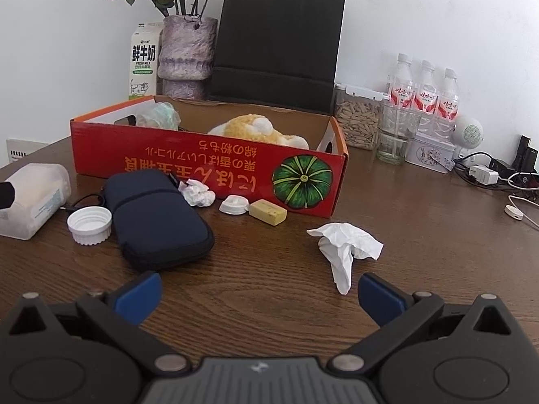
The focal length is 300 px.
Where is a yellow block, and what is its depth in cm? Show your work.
Position in the image: (268, 212)
Opposite edges: (249, 204), (284, 220)
Apparent size = sqrt((284 - 249)^2 + (220 - 204)^2) = 38 px
True size: about 3.7 cm
Distance from the camera = focal length * true size / apparent size = 300 * 3.7 / 38 = 29.2 cm
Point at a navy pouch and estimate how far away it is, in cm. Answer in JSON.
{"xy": [156, 220], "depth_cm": 21.5}
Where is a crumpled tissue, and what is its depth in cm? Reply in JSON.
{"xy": [343, 244], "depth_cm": 22.2}
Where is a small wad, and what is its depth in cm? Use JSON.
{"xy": [199, 192], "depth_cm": 28.8}
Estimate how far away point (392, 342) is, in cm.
6.2
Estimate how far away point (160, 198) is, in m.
0.239
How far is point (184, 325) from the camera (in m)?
0.166
